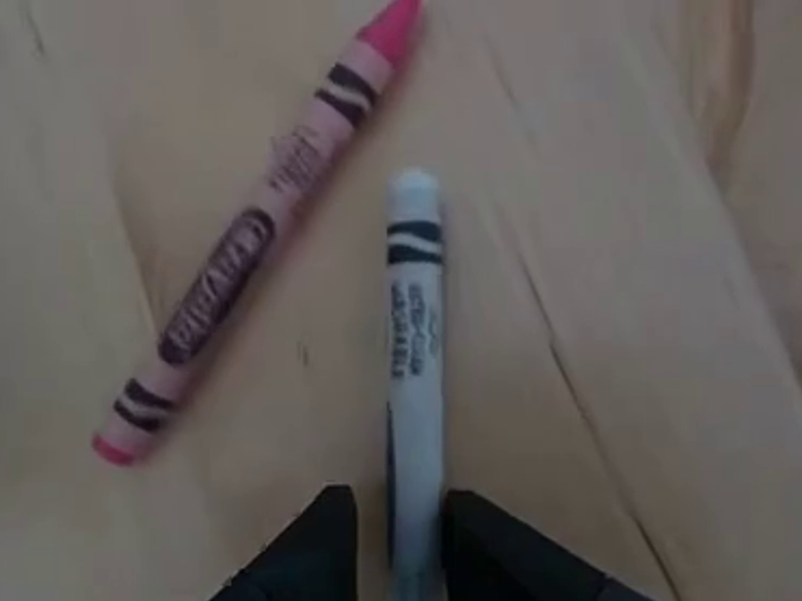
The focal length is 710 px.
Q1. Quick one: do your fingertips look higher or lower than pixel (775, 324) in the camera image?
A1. lower

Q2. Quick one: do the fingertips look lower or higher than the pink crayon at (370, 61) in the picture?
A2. lower

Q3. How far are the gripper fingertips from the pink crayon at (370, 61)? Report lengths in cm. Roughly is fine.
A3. 7

